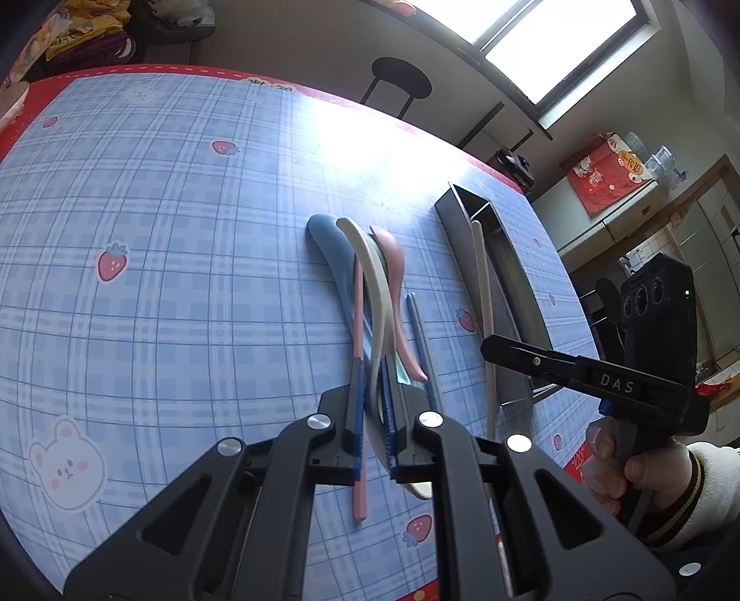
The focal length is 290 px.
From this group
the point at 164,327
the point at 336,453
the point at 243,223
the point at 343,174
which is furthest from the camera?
the point at 343,174

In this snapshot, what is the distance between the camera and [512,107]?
1139 mm

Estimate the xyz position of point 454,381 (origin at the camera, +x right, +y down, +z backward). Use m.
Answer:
(0.075, 0.076, -0.240)

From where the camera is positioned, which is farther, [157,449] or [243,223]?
[243,223]

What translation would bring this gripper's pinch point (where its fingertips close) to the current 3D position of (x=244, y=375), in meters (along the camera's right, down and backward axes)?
(-0.076, 0.013, -0.026)

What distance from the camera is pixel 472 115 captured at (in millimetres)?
1188

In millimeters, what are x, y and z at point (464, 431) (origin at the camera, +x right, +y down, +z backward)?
(27, 38, -71)

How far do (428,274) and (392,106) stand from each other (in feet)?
3.722

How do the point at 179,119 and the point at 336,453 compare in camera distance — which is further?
the point at 179,119

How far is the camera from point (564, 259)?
5.316ft

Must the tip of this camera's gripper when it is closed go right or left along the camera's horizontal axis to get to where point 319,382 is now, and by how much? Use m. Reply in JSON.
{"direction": "left", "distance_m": 0.033}

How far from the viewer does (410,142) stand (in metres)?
0.437

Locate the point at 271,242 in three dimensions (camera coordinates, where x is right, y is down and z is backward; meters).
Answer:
(-0.076, -0.042, -0.209)

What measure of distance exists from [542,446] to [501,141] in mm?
1657

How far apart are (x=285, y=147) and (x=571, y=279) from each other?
8.265 ft

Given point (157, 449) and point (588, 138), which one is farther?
point (588, 138)

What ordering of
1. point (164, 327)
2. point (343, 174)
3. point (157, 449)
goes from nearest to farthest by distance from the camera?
point (157, 449) → point (164, 327) → point (343, 174)

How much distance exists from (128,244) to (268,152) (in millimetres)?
169

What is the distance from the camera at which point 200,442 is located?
0.405 feet

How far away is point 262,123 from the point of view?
26.9 cm

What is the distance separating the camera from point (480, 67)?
0.914 meters

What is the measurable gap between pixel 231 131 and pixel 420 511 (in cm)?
38.8

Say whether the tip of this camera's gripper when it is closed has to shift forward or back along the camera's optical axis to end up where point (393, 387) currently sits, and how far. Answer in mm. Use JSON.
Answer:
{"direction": "back", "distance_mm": 37}

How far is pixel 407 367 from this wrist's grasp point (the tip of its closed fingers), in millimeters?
83

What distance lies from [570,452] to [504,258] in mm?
309

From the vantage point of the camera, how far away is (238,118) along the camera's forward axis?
0.253 meters

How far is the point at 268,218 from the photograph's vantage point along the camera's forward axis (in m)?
0.217
